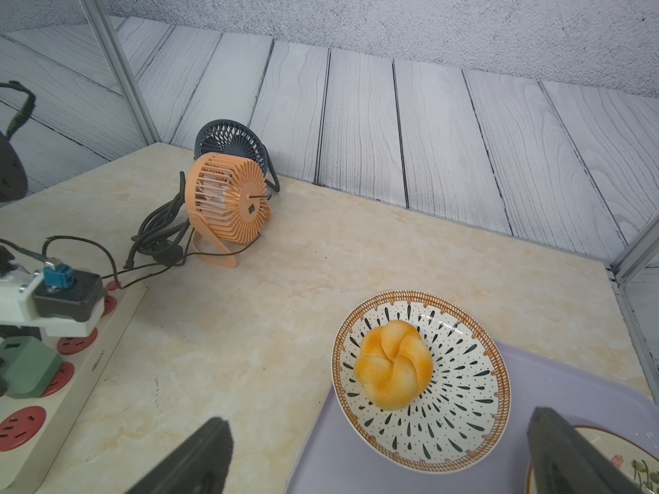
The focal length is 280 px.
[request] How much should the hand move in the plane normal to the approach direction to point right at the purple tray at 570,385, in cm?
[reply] Right 25.2 cm; down 19.1 cm.
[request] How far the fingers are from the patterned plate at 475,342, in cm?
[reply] 28.4 cm.
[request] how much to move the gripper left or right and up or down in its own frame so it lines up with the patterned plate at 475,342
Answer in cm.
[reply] Right 13.3 cm; down 14.5 cm.
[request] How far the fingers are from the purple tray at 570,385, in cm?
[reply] 36.6 cm.
